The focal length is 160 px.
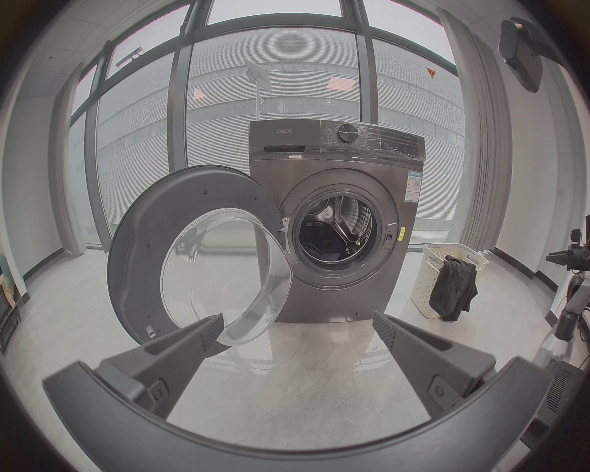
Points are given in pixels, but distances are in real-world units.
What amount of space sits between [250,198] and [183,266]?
0.647ft

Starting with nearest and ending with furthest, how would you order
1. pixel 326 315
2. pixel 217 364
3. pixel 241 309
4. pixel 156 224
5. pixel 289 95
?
pixel 156 224 < pixel 241 309 < pixel 217 364 < pixel 326 315 < pixel 289 95

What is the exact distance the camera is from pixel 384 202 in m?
0.49

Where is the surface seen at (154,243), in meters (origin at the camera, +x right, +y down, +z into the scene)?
(-0.211, 0.012, 0.191)

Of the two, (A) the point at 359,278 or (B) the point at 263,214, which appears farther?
(A) the point at 359,278

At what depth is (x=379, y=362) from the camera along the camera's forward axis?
498mm

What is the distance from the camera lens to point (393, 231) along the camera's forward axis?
1.731 ft

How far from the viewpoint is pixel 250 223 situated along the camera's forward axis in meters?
0.35

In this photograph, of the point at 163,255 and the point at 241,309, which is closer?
the point at 163,255

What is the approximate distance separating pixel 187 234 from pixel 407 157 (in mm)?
625

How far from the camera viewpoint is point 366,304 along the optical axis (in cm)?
66.1

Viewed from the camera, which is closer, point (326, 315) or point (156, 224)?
point (156, 224)

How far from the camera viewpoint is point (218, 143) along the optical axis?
1.06 metres

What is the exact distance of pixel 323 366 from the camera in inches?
20.31

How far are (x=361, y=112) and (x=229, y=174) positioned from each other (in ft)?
4.06

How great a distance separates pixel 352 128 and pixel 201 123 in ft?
4.05

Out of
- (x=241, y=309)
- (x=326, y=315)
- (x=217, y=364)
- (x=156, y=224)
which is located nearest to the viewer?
(x=156, y=224)

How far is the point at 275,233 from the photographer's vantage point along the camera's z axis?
0.46m

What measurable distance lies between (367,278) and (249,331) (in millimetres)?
487

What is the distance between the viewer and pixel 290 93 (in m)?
0.92

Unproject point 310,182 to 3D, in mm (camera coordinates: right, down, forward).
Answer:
(48, -163, 475)

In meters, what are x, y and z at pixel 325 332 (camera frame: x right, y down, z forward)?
(0.143, 0.456, 0.667)

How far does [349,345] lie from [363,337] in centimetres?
8.5
